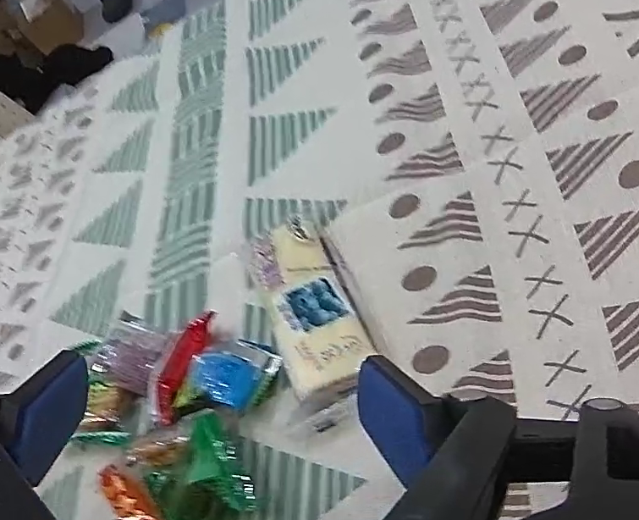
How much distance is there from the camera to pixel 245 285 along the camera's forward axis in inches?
14.26

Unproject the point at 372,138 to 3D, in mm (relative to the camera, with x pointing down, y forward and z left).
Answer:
(-71, 366, -32)

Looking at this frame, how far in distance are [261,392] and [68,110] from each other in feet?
1.541

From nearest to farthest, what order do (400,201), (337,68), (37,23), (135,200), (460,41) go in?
(400,201)
(460,41)
(337,68)
(135,200)
(37,23)

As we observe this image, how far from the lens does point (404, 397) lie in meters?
0.108

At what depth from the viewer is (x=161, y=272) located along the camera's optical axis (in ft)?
1.339

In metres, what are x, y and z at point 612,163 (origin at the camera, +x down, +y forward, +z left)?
(-0.042, 0.272, -0.139)

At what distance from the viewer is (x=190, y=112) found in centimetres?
49.8

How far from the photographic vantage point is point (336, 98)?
1.329 ft

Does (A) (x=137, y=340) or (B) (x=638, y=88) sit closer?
(B) (x=638, y=88)

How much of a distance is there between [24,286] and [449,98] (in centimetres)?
36.9

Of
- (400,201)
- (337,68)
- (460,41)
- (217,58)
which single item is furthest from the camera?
(217,58)

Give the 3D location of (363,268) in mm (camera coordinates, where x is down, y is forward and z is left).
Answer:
(5, 325, -23)

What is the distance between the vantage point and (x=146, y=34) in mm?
1685

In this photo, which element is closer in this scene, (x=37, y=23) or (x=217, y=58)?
(x=217, y=58)

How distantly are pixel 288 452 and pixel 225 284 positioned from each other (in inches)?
4.75

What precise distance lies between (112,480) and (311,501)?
0.349 feet

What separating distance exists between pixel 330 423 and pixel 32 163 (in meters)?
0.494

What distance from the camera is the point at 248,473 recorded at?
0.947 feet

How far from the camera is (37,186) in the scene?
589 millimetres

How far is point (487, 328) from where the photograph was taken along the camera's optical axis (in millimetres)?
271

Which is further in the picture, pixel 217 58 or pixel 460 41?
pixel 217 58

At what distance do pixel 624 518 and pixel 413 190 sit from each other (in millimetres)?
280
